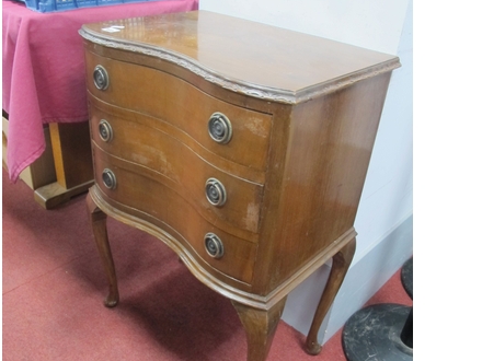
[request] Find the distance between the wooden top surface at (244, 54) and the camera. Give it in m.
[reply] 1.32
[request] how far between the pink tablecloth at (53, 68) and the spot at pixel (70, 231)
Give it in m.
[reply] 0.56
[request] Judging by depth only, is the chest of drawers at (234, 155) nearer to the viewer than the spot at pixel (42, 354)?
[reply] Yep
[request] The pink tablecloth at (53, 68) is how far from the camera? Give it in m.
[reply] 1.88
